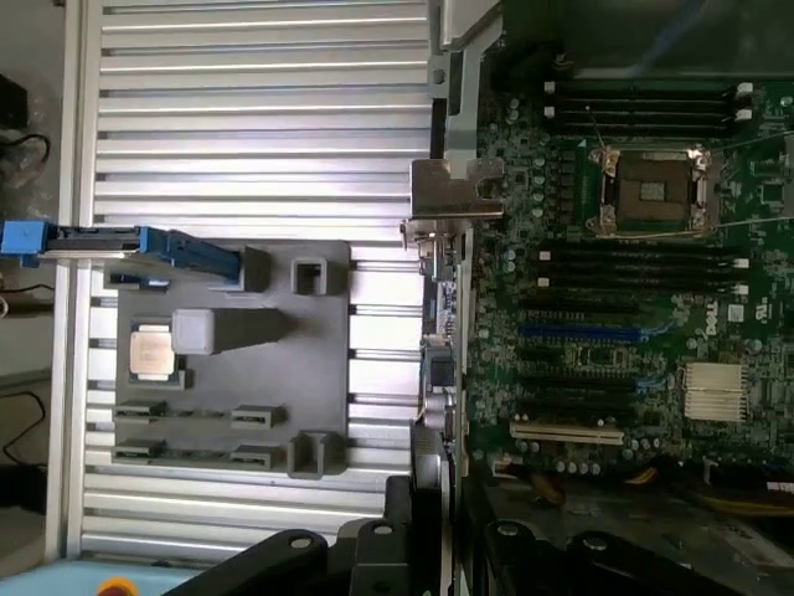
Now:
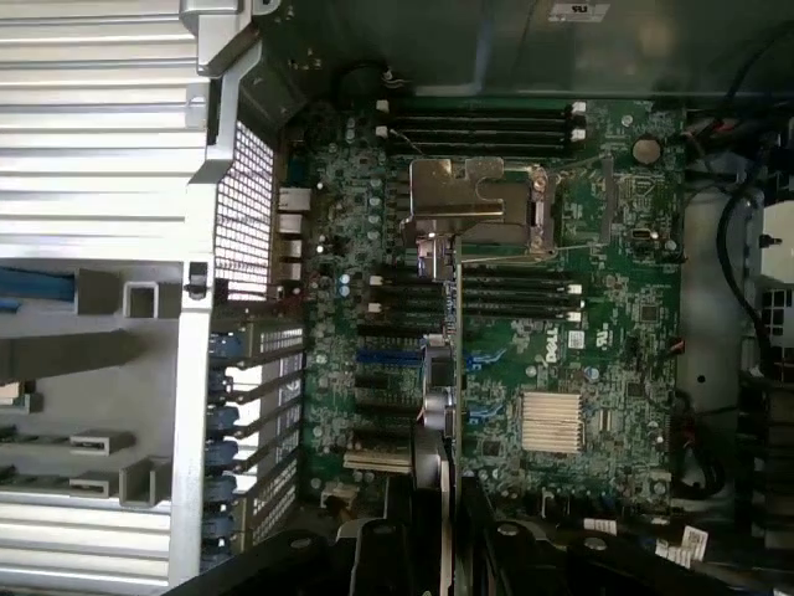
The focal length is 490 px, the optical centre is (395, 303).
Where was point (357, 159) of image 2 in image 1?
[518, 139]
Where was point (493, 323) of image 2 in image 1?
[653, 297]
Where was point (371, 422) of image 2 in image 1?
[533, 394]
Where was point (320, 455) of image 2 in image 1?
[483, 426]
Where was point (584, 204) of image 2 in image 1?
[744, 182]
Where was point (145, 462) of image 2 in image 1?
[302, 435]
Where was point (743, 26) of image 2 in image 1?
out of view
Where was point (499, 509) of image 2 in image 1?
[661, 477]
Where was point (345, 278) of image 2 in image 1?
[511, 254]
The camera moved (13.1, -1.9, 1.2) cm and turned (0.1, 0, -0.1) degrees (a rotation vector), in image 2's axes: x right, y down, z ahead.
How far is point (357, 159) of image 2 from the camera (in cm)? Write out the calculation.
Match in image 1: (518, 139)
Lens distortion: small
Corrected for the turn = (518, 139) rotated by (-0.1, 0, 0.1) degrees = (518, 140)
Parallax in x = 518 - 357 = 161 px
Pixels from centre = 518 - 395 = 123 px
Depth = (focal length · move right - pixels from centre · move ahead) / parallax = (490 · 13.1 - 123 · 1.2) / 161 = (6419 - 147.6) / 161 = 6271.4 / 161 = 39.0 cm
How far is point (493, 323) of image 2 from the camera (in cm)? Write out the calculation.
Match in image 1: (653, 297)
Lens distortion: small
Corrected for the turn = (653, 297) rotated by (-0.1, 0, 0.1) degrees = (653, 298)
Parallax in x = 653 - 493 = 160 px
Pixels from centre = 653 - 395 = 258 px
Depth = (focal length · move right - pixels from centre · move ahead) / parallax = (490 · 13.1 - 258 · 1.2) / 160 = (6419 - 309.6) / 160 = 6109.4 / 160 = 38.2 cm
